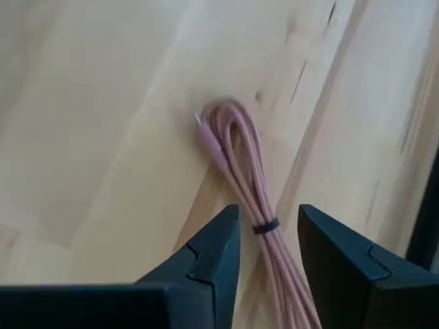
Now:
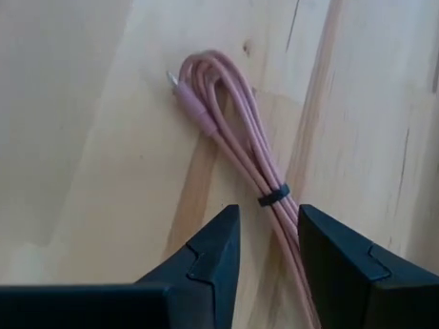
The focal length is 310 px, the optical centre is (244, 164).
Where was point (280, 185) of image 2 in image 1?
[272, 218]
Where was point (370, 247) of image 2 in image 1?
on the gripper
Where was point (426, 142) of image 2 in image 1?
[390, 193]
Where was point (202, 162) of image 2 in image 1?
[209, 189]
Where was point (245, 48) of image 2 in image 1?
[257, 96]
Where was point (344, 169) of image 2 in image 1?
[323, 207]
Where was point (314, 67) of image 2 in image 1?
[311, 120]
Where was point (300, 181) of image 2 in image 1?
[287, 213]
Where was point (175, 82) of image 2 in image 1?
[198, 120]
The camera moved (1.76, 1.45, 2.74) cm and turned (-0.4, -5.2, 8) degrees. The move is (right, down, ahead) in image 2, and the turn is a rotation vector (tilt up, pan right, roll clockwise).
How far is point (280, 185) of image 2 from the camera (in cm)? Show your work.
Same point in image 1: (272, 218)
Lens distortion: small
Corrected for the turn = (272, 218) rotated by (0.4, 5.2, -8) degrees = (308, 210)
Disparity in x = 308 - 280 = 28 px
Pixels from centre = 308 - 244 = 64 px
Depth = (focal length · move right - pixels from centre · move ahead) / disparity = (310 · 1.76 - 64 · 2.74) / 28 = (545.6 - 175.36) / 28 = 370.24 / 28 = 13.2 cm
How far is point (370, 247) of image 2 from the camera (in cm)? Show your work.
Same point in image 1: it moves with the camera, so can't triangulate
Depth by eye ≈ 7.2 cm
